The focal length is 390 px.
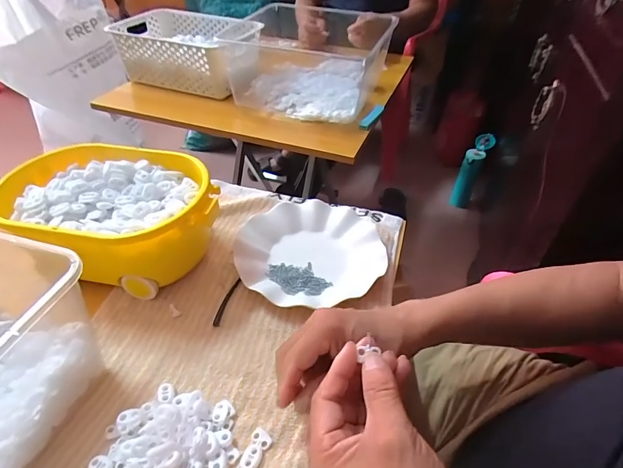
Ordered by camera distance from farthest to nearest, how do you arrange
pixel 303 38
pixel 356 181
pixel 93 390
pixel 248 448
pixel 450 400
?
pixel 356 181
pixel 303 38
pixel 450 400
pixel 93 390
pixel 248 448

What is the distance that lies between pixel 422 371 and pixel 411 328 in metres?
0.13

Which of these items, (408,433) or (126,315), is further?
(126,315)

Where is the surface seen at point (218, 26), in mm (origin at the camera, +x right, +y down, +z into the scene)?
(-225, -501, 959)

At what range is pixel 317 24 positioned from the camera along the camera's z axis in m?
1.11

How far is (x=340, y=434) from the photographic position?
0.24 m

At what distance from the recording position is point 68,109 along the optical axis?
126.3 cm

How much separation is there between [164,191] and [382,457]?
1.202 ft

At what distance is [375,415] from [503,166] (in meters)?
1.35

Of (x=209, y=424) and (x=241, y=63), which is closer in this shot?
(x=209, y=424)

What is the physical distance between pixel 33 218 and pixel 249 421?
313mm

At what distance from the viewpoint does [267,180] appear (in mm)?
1402

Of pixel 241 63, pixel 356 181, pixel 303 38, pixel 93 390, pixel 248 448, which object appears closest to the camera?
pixel 248 448

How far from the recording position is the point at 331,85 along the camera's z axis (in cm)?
92.2

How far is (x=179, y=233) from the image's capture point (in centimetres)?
41.3

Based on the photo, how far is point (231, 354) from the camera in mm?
395

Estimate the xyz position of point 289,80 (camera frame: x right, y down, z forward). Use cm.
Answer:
(-5.2, -36.4, 93.5)

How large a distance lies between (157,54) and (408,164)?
123.8 centimetres

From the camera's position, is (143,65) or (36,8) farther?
(36,8)

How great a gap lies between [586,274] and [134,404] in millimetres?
447

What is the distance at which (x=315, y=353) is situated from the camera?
312mm

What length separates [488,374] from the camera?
427mm

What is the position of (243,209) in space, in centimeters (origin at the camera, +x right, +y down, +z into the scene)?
(-10.1, -3.6, 57.5)
